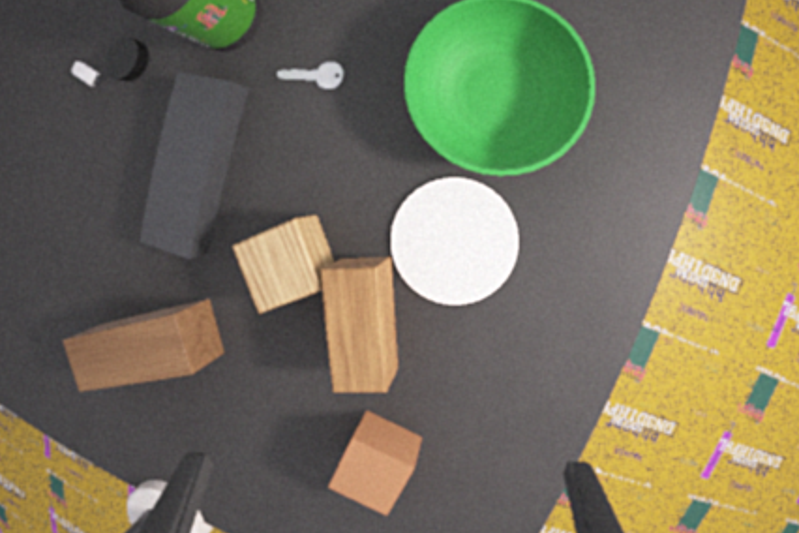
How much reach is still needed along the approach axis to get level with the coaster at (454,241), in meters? 0.251 m.
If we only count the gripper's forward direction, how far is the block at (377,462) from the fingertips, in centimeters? 15.3 cm.
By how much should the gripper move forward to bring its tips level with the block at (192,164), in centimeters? 26.9 cm.
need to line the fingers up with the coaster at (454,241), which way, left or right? Right.
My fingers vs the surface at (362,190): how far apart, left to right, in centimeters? Left by 3.7 cm.
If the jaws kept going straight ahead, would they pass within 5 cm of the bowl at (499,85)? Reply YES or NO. NO.
